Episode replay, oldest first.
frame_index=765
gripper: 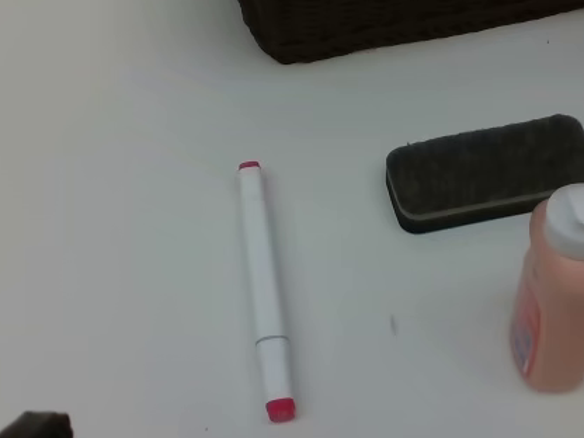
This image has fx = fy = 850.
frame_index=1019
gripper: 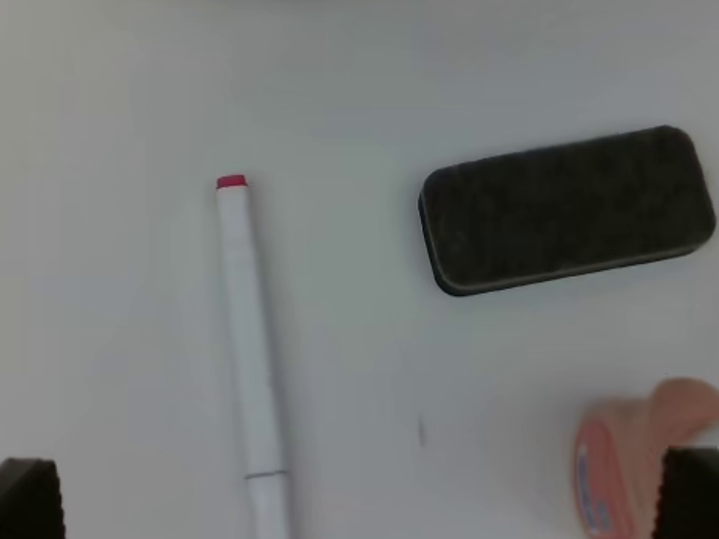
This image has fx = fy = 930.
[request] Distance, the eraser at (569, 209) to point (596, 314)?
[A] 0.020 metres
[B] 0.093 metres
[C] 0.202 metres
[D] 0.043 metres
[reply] [D] 0.043 metres
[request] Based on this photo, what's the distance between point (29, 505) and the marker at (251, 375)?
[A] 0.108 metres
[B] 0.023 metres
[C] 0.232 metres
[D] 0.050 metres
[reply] [C] 0.232 metres
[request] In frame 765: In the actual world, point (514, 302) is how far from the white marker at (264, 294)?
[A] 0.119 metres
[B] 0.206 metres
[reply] [A] 0.119 metres
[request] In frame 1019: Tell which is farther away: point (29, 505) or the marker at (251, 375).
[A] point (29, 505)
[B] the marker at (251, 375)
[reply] [B] the marker at (251, 375)
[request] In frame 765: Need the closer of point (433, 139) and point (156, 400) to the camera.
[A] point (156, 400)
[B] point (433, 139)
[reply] [A] point (156, 400)
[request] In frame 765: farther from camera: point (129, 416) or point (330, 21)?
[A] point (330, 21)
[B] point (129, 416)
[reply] [A] point (330, 21)
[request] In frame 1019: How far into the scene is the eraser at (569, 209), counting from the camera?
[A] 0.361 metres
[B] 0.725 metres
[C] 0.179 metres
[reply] [A] 0.361 metres
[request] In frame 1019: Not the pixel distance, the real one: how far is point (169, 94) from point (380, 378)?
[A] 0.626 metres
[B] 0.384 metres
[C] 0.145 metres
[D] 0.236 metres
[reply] [C] 0.145 metres
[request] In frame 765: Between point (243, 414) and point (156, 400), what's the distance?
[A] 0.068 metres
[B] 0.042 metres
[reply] [B] 0.042 metres
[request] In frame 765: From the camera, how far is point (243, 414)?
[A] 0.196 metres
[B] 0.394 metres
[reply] [B] 0.394 metres
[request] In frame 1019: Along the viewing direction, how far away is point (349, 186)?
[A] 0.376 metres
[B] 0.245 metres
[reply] [A] 0.376 metres
